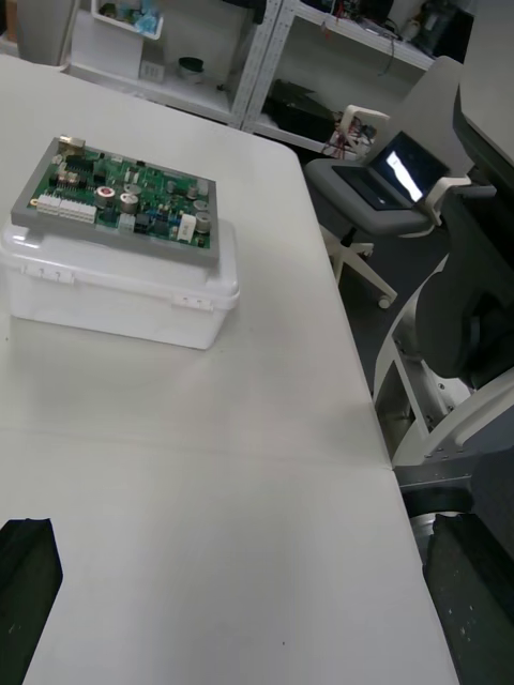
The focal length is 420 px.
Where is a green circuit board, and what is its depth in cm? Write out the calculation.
Pixel: (161, 203)
Opposite edges: (43, 174), (207, 215)
Apparent span = √((207 − 43)² + (215 − 174)²) = 169 px
Actual span ≈ 16.9 cm
Distance from the camera = focal length × actual span ÷ apparent span = 420 × 16.9 ÷ 169 = 42.0 cm
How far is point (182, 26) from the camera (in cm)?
262.7
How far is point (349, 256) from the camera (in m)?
1.939
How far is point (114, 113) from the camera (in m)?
0.912
